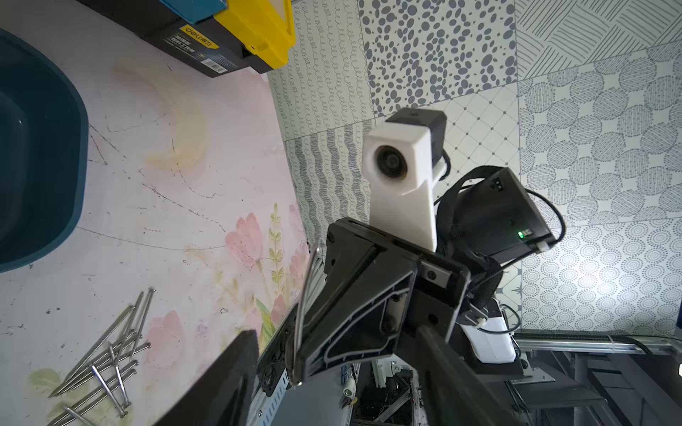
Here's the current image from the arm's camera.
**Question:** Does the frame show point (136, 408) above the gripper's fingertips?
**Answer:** no

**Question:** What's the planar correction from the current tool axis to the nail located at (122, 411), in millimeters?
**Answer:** 237 mm left; 221 mm down

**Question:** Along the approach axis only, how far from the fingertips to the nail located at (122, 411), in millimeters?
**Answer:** about 78 mm

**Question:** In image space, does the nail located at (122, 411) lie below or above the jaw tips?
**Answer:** below

